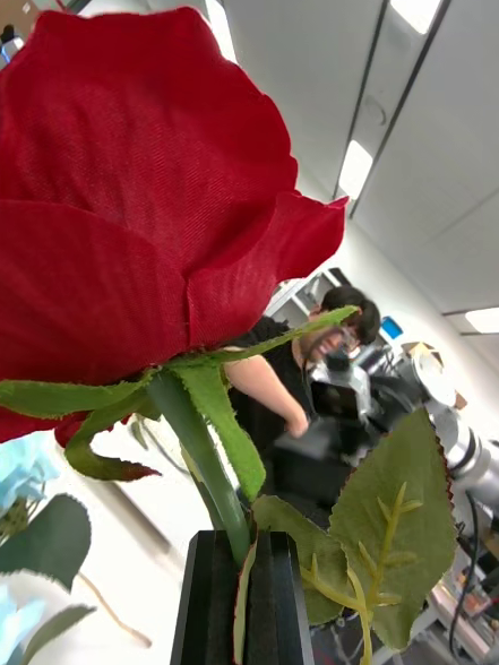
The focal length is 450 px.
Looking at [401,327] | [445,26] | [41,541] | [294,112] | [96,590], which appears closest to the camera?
[41,541]

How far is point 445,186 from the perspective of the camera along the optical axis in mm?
3715

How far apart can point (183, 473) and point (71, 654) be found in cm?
46.2

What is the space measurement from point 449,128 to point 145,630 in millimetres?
3555

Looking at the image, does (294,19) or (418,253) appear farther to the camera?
(418,253)

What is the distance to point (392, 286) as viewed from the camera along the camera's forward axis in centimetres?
583.7

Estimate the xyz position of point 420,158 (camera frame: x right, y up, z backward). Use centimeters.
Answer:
(143.3, 146.2, -368.6)

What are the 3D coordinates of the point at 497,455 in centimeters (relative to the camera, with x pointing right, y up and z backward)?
(26.9, -13.3, -48.3)

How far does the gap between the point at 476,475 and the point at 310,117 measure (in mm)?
4775

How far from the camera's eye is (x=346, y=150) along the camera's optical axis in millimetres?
4527

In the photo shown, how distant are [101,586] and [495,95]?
3205 millimetres

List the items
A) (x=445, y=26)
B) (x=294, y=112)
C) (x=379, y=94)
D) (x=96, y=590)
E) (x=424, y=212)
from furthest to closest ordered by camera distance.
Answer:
(x=294, y=112), (x=424, y=212), (x=379, y=94), (x=445, y=26), (x=96, y=590)

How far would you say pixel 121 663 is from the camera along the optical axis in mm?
451

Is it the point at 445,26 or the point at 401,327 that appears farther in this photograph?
the point at 401,327

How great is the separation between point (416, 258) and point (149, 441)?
4990 mm

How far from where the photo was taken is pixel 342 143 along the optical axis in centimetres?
446.9

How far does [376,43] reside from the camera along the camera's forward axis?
3.05 meters

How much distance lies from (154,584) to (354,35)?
145.48 inches

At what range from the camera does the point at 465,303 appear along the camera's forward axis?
5177 mm

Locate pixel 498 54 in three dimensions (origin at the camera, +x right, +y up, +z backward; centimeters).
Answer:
(137.7, 154.1, -240.7)

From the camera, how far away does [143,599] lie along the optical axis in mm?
542

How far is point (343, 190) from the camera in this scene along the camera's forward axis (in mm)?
5309

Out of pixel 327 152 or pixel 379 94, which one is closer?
pixel 379 94
